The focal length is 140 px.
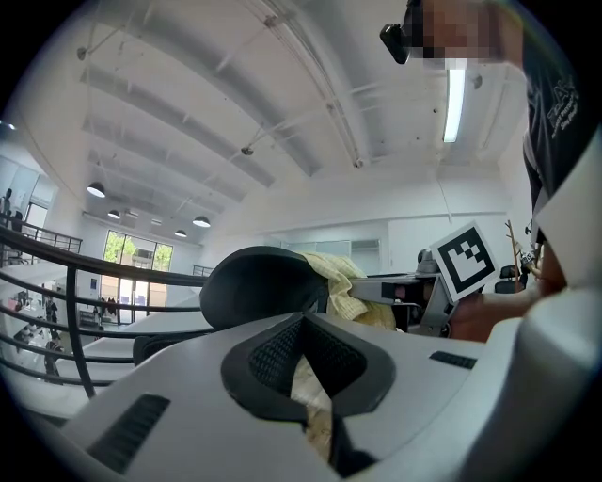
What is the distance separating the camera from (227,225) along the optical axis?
4890 millimetres

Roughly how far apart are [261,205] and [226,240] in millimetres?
2044

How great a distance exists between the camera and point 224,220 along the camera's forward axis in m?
5.059

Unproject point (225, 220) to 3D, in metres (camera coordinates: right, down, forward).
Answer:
(-2.922, -0.787, 5.022)

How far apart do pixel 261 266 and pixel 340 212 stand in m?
2.835

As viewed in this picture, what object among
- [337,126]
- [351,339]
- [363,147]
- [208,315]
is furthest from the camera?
[363,147]

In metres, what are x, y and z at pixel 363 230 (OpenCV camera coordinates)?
(1.486, -0.268, 3.249)

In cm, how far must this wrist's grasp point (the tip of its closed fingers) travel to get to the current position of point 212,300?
16.7

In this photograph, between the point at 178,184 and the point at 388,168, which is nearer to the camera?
the point at 388,168

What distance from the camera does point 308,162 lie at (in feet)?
9.859

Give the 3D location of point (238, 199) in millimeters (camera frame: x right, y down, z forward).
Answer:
(-2090, -1397, 4366)

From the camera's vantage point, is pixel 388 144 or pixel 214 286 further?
pixel 388 144

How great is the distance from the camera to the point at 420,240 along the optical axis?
2051 mm

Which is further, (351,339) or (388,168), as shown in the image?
(388,168)

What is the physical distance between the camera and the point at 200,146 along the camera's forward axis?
240.5cm

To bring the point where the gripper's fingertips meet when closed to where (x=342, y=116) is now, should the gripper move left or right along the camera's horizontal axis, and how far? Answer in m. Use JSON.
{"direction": "right", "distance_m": 0.613}

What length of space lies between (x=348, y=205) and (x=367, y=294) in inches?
111.72

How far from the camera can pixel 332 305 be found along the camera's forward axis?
167 mm

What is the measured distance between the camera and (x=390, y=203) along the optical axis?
7.657 ft

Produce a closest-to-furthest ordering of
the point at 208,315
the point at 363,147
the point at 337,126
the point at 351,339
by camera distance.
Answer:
1. the point at 351,339
2. the point at 208,315
3. the point at 337,126
4. the point at 363,147

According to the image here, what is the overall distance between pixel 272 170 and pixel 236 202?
6.556 ft

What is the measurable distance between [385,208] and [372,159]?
1047 millimetres

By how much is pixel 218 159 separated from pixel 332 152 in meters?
2.654

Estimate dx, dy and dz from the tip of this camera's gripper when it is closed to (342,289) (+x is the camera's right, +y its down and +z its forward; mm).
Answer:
(45, 9, 65)

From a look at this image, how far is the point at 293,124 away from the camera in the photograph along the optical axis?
2.070 metres

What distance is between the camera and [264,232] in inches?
152.51

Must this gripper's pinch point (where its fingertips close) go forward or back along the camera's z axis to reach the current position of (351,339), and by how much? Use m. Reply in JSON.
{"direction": "back", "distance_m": 0.044}
